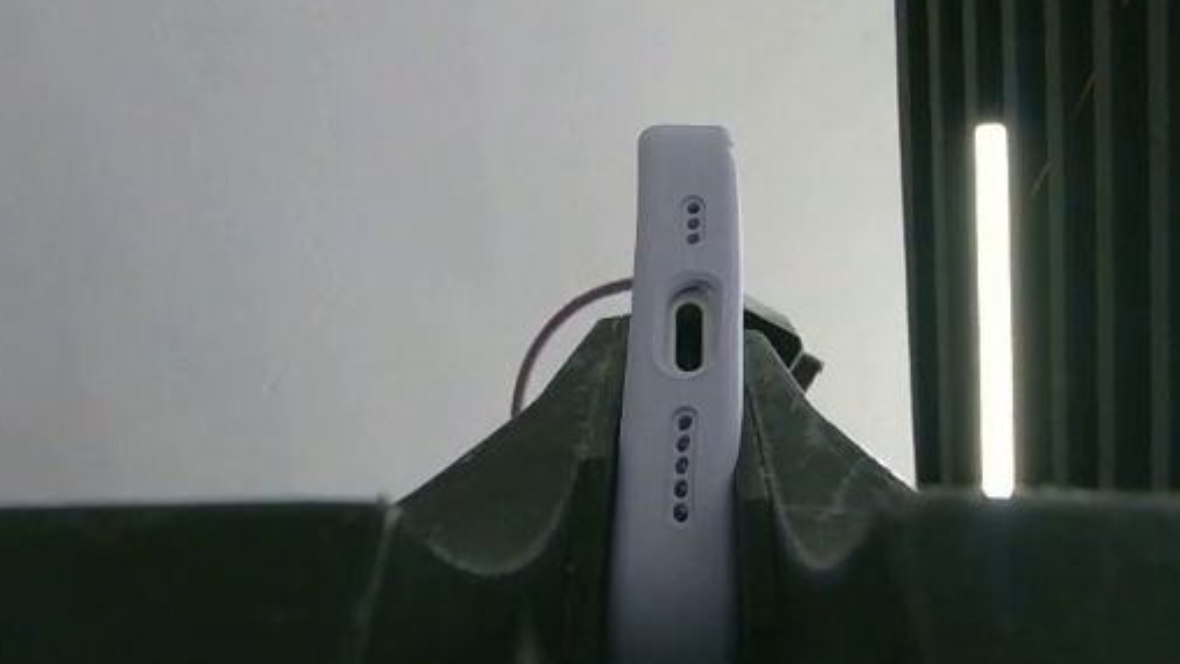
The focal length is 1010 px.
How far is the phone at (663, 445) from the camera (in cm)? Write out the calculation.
Real size ≈ 1.1 cm
Endpoints: (619, 444), (739, 447)
Apparent size = √((739 - 619)² + (447 - 444)²) = 120 px
Distance from the camera = focal length · real size / apparent size = 1010 · 1.1 / 120 = 9.3 cm
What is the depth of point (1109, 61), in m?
2.155
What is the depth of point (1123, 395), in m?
2.250
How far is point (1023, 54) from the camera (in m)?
2.425
